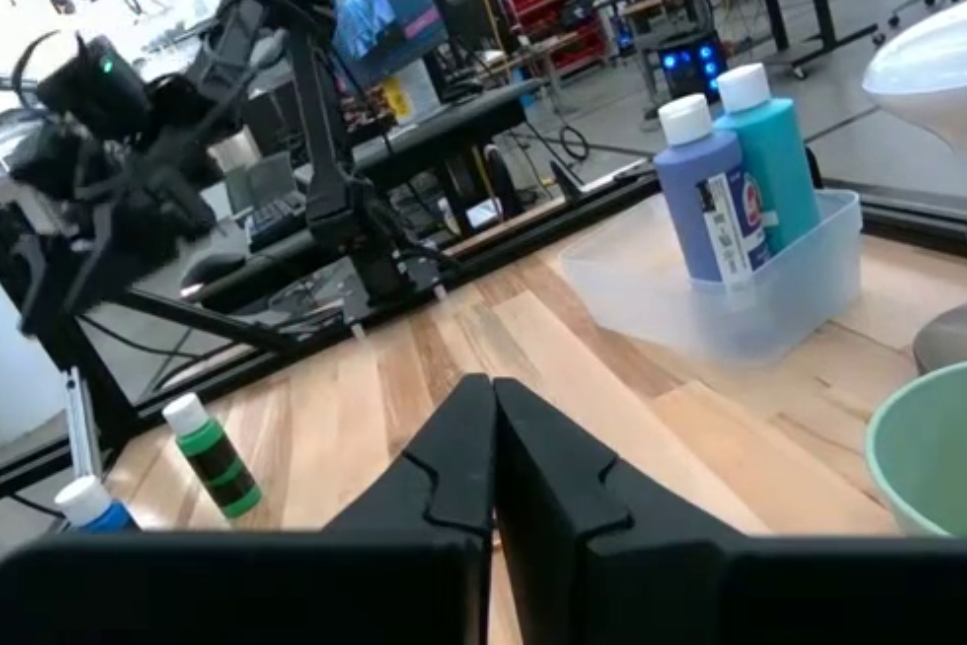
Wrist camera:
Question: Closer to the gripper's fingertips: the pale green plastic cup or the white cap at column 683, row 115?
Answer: the pale green plastic cup

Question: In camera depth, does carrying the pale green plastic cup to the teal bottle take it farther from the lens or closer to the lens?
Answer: farther

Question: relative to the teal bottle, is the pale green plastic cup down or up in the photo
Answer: down

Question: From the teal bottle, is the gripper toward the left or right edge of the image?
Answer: left

